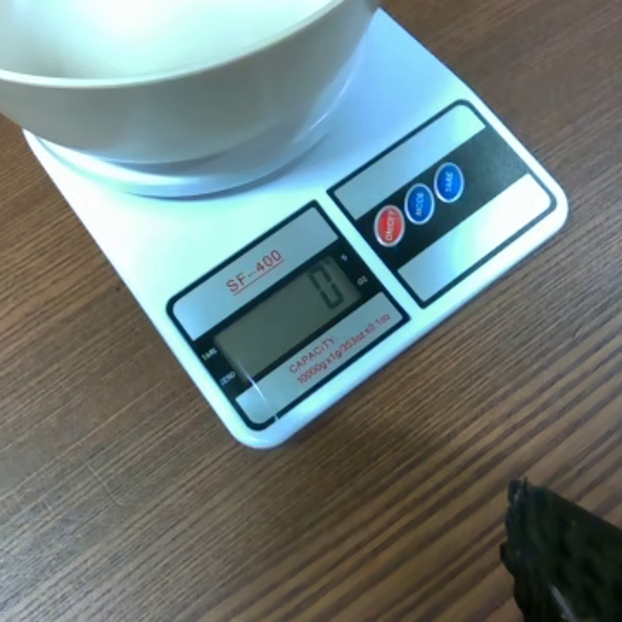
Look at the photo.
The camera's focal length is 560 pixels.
lateral correction for the white bowl at [178, 113] ... Left
side offset from the fingertips to the white scale at [294, 275] ... 1.5 cm to the right
the white bowl at [178, 113] vert. offset from the tool axis, wrist cam ... 5.5 cm up
the white scale at [294, 275] ahead of fingertips along the approach axis ... 11.5 cm
